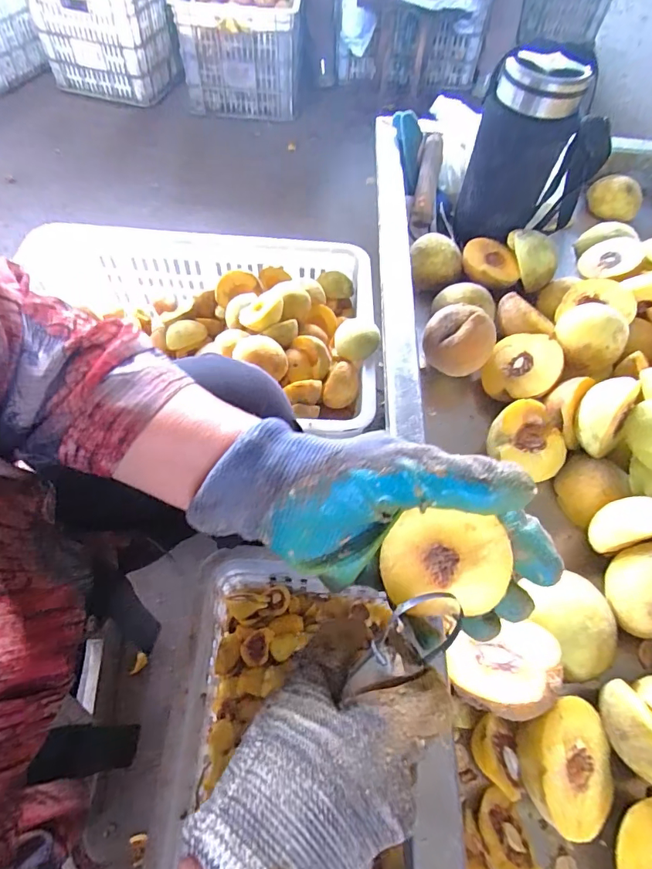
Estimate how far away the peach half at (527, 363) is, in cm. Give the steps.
Opposite edges: (481, 368), (563, 368)
Actual span ≈ 7.5 cm
Span in pixels = 563 - 481 = 82 px
Focal length ≈ 450 px
Depth = focal length * actual span / span in pixels = 450 * 7.5 / 82 = 41.2 cm
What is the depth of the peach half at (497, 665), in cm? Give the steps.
Opposite edges: (446, 670), (563, 670)
Actual span ≈ 7.1 cm
Span in pixels = 563 - 446 = 117 px
Depth = focal length * actual span / span in pixels = 450 * 7.1 / 117 = 27.3 cm
